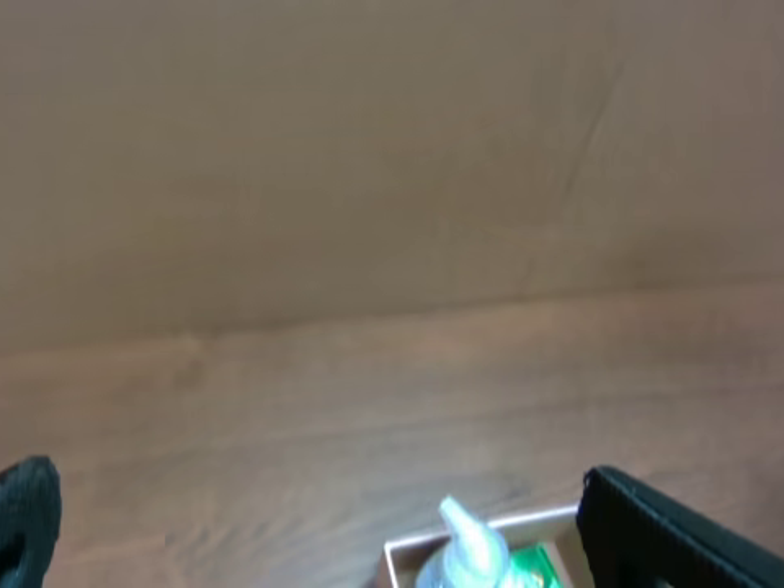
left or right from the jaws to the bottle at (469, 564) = right
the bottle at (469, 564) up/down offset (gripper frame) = 271 mm down
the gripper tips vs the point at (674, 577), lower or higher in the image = higher
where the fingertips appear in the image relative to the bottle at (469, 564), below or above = above
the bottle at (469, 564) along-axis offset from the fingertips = 188 mm
